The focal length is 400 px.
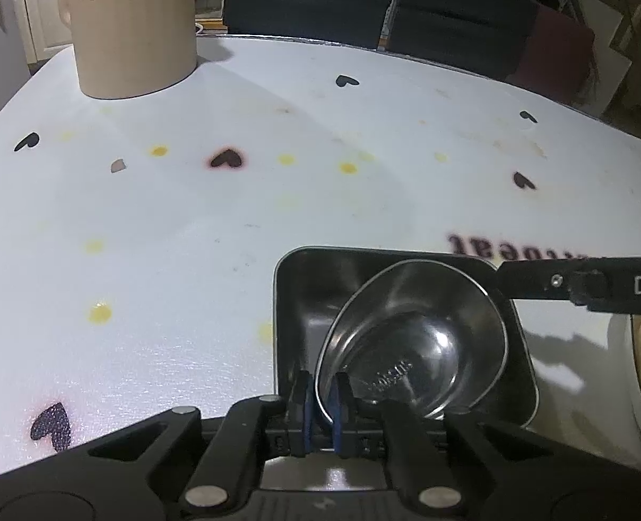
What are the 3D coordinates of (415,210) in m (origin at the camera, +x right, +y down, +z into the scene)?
(0.078, -0.042, 0.318)

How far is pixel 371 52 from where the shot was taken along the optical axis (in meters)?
0.507

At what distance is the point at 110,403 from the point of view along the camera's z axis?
0.191m

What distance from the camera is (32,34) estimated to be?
62.76 inches

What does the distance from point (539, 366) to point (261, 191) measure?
0.813 feet

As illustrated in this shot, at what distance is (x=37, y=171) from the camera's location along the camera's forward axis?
0.290 metres

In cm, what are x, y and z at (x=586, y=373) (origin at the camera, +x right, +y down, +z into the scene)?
(20.5, 8.3, 24.6)

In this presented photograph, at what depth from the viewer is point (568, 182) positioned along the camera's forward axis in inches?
15.60

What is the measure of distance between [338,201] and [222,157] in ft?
0.351

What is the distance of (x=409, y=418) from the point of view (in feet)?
0.307

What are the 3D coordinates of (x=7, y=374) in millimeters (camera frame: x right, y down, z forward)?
(-200, 68, 185)

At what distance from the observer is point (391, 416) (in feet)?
0.316

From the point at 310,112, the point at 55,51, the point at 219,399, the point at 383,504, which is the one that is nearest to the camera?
the point at 383,504

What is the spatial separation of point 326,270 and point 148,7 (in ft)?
1.048

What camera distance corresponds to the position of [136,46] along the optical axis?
327mm

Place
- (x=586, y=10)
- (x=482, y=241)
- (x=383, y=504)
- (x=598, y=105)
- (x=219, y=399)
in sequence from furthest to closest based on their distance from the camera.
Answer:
(x=598, y=105)
(x=586, y=10)
(x=482, y=241)
(x=219, y=399)
(x=383, y=504)

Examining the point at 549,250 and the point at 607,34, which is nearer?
the point at 549,250

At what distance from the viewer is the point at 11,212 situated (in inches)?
10.20

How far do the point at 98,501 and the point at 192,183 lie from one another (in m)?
0.278

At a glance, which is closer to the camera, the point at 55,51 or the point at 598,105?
the point at 55,51

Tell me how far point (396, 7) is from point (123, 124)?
73.2cm

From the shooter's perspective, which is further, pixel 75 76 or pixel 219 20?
pixel 219 20

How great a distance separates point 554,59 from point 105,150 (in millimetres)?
2114
